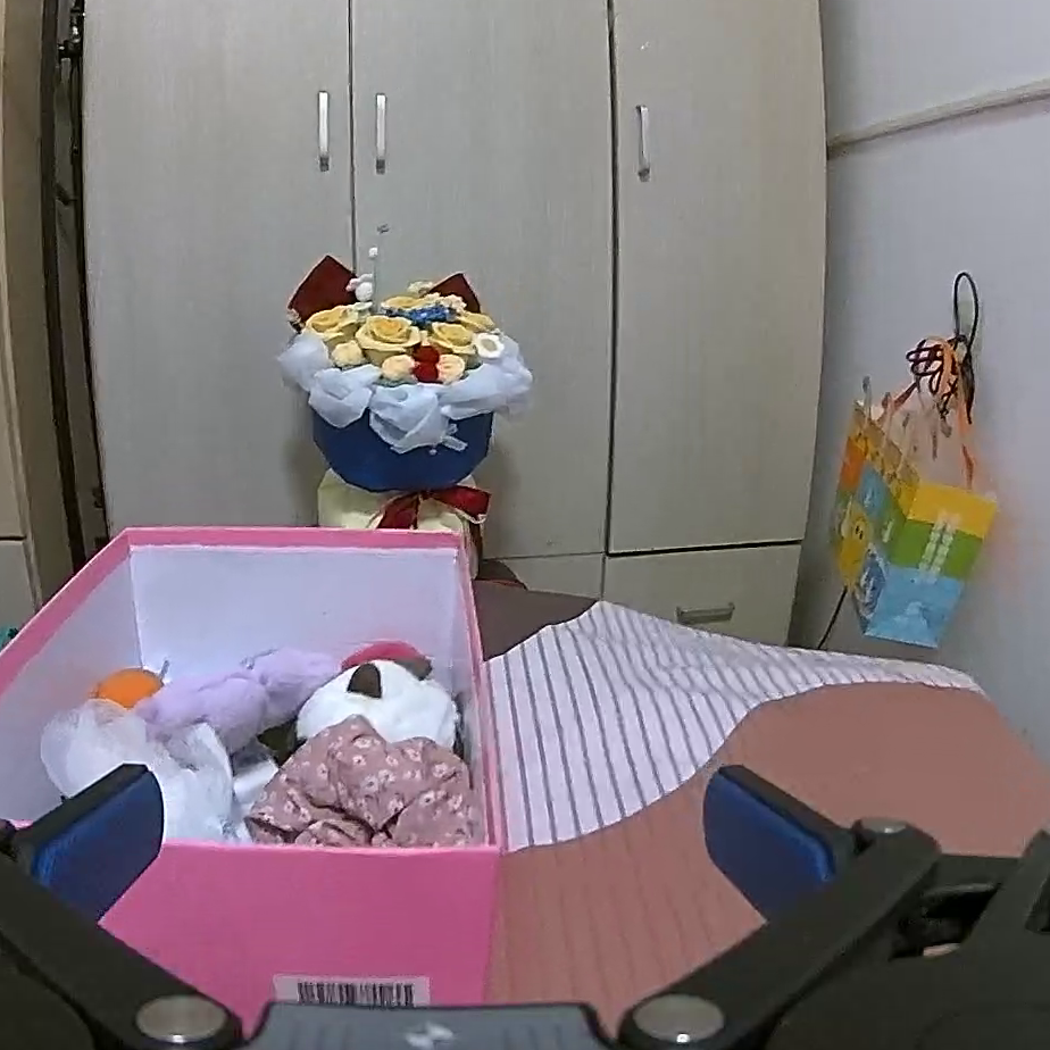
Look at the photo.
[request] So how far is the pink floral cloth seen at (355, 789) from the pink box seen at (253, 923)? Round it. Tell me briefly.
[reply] Best guess: 4 inches.
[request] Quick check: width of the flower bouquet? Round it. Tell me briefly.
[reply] Looks like 10 inches.
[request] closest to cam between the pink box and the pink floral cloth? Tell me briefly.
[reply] Should be the pink box.
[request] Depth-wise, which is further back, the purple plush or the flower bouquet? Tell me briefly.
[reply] The flower bouquet is the more distant one.
